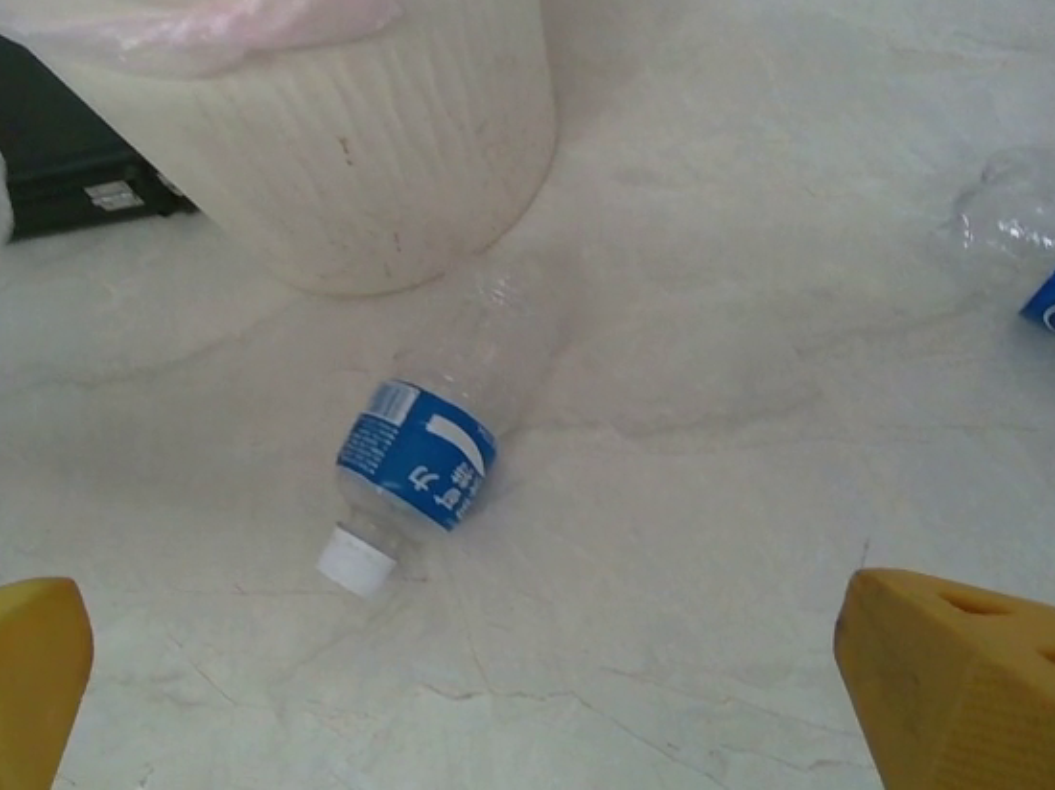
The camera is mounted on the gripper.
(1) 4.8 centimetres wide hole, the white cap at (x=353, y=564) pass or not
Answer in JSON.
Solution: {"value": true}
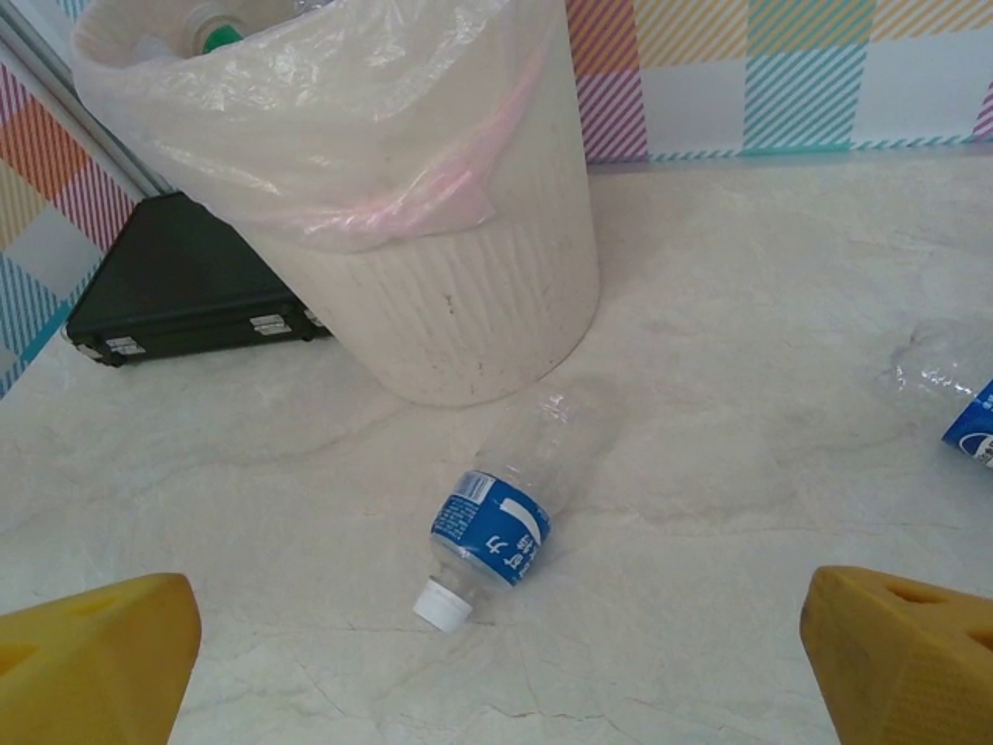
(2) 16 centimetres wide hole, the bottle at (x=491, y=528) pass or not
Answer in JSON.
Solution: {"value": true}
